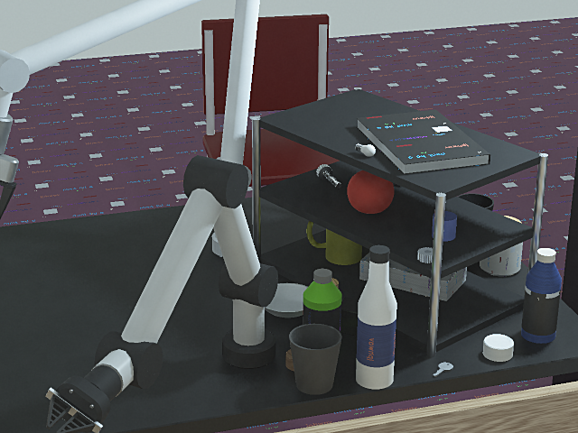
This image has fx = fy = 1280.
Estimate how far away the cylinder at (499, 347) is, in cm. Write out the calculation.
Physical span ≈ 4.8 cm
Edges: (483, 347), (513, 347)
Span in the image = 513 - 483 = 30 px
Depth = focal length × physical span / span in the image = 1280 × 4.8 / 30 = 204.8 cm
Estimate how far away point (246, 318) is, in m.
2.044
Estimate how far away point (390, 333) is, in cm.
198.0
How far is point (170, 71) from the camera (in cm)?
634.0
